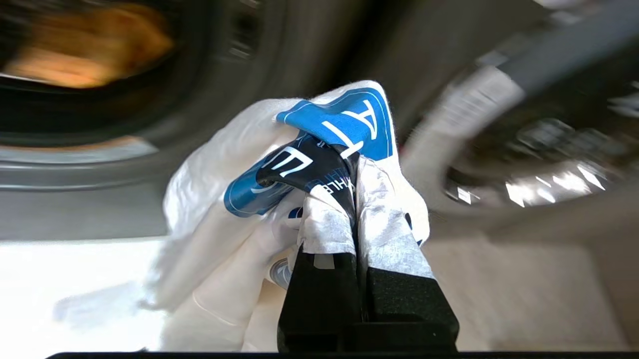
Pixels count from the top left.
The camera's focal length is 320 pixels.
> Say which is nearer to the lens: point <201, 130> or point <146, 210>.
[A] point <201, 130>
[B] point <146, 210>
A
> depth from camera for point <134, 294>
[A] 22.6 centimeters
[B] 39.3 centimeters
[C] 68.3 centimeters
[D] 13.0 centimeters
C
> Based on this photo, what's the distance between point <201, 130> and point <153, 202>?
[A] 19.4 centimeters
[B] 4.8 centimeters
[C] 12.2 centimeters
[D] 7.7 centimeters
A
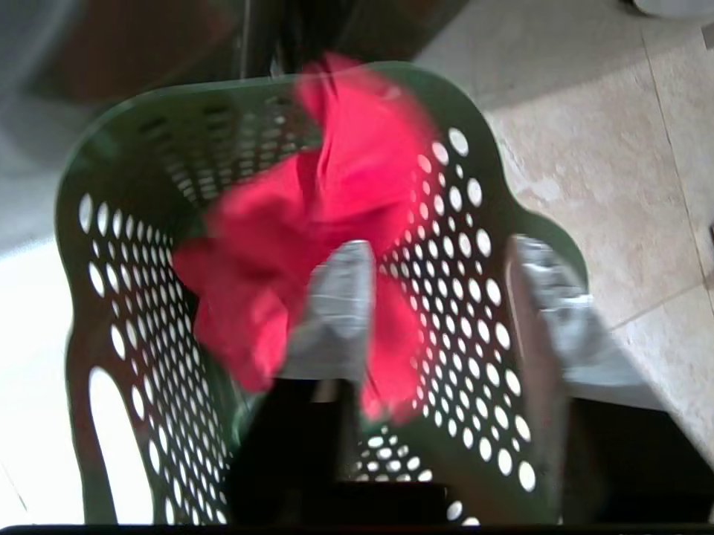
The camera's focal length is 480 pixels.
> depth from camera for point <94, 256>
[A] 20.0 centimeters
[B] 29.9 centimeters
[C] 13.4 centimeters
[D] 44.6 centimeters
B
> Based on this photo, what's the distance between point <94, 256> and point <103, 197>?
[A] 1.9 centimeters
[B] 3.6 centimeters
B
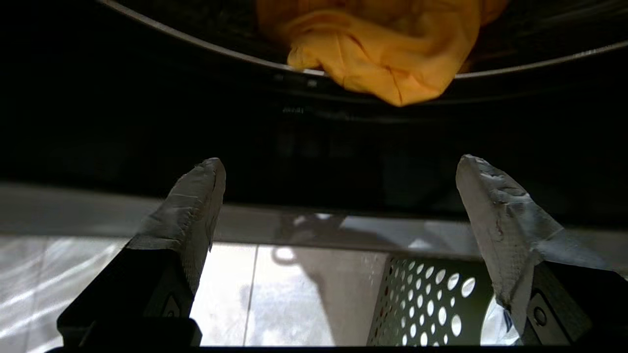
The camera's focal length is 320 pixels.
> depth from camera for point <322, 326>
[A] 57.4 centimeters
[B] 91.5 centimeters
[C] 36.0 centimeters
A
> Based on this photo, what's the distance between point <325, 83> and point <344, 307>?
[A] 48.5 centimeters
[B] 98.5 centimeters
A
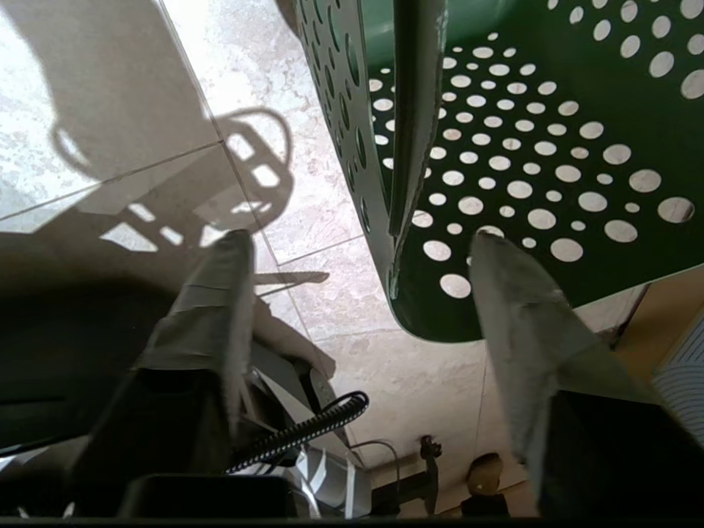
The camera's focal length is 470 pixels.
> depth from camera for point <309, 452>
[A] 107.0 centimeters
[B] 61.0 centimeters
B
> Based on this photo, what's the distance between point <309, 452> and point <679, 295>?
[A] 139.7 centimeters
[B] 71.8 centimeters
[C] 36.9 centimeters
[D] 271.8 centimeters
B
